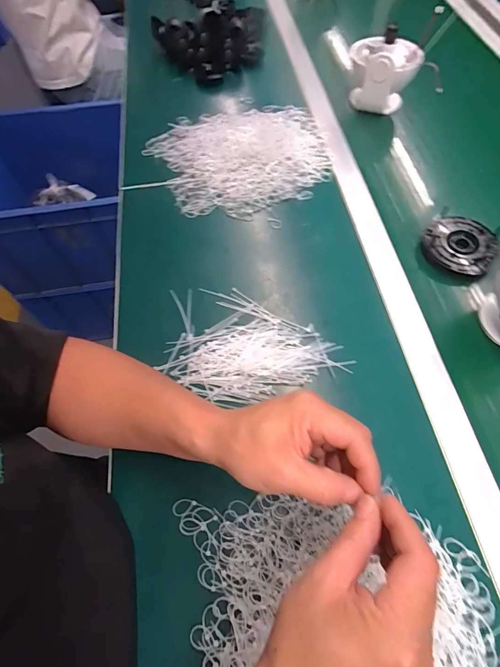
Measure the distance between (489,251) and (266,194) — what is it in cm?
32.7

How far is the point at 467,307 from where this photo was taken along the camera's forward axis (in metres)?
0.465

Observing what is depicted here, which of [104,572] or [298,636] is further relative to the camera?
[104,572]

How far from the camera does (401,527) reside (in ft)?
0.642

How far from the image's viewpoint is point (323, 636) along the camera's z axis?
0.559 feet

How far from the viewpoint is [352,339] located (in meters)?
0.422

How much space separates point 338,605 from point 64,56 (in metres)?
1.335

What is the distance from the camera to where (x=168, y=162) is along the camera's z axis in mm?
599

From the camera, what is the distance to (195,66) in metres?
0.725

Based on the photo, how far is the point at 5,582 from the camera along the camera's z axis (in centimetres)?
21.8

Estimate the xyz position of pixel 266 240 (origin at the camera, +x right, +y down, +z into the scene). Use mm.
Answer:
(26, -133, 509)

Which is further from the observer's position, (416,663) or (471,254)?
(471,254)

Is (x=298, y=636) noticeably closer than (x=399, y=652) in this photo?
No

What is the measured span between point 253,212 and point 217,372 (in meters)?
0.268

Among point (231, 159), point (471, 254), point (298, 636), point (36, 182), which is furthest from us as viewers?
point (36, 182)

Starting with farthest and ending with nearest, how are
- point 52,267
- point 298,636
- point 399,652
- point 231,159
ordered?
point 52,267 → point 231,159 → point 298,636 → point 399,652

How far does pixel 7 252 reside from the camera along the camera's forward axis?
35.41 inches

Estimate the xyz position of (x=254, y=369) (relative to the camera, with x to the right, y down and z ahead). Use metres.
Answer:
(0.006, 0.043, 0.400)

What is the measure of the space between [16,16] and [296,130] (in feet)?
2.807

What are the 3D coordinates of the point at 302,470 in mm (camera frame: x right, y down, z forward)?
(36, 94, 230)

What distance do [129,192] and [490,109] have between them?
1.944 feet

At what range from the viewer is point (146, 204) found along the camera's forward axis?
56.3 centimetres

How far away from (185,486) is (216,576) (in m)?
0.085
